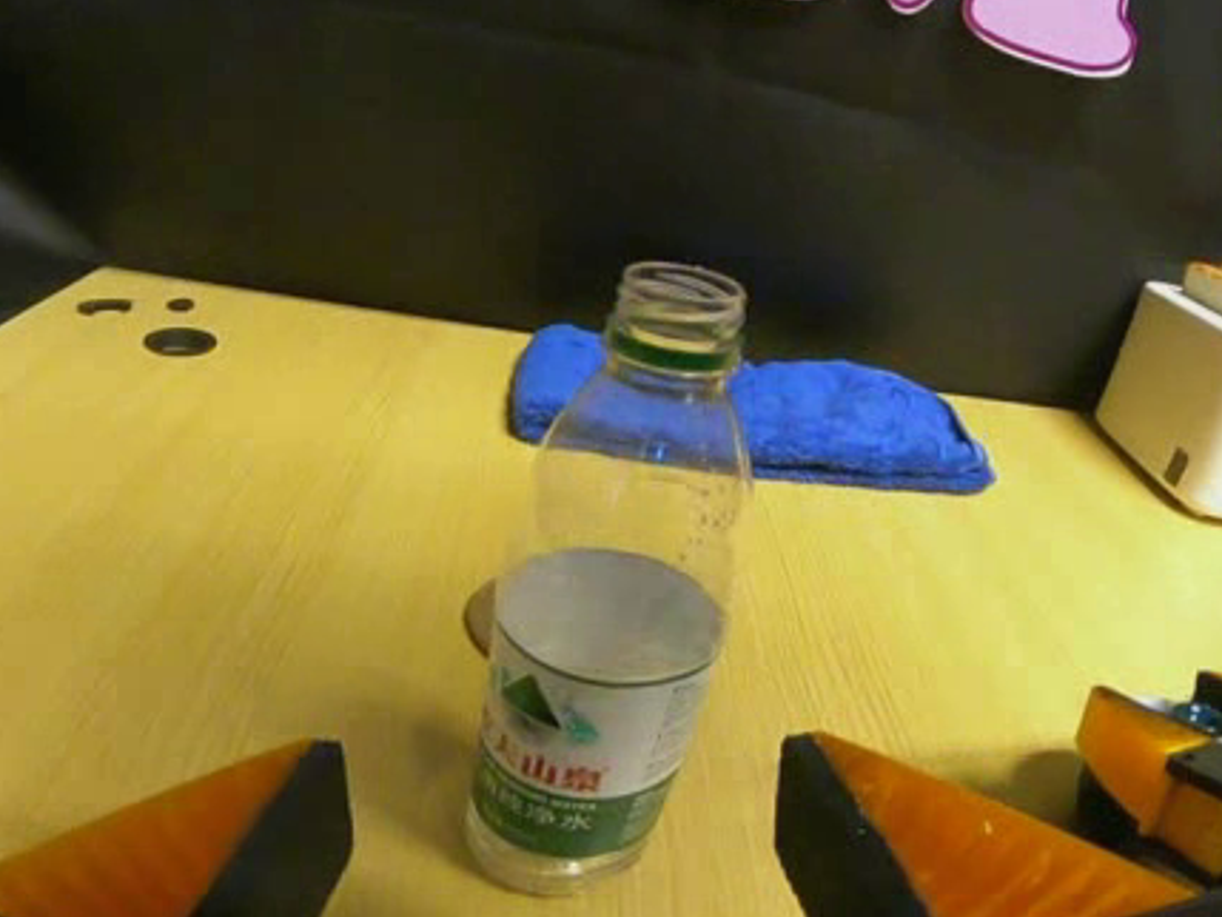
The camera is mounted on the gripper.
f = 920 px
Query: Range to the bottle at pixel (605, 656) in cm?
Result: 19.9
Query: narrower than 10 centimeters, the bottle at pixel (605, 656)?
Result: yes
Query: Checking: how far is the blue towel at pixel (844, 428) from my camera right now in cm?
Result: 59.9
